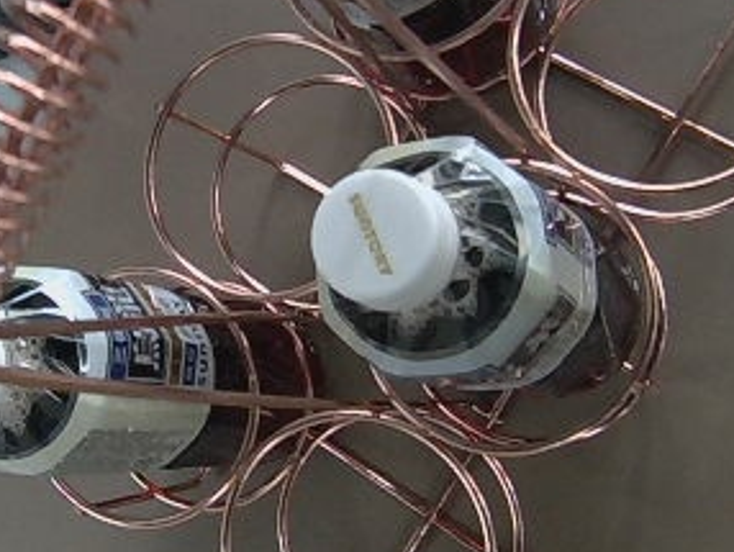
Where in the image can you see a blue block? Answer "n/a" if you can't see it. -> n/a
Give me the range from the camera to the tea near (x=465, y=296). Answer in centimetres. Round it. Leave out the unit. Answer "n/a" if you can't see it. -> 29
what's the real distance point (x=468, y=42) to point (x=463, y=527)
Answer in centimetres. Round it. Leave out the unit. -> 19
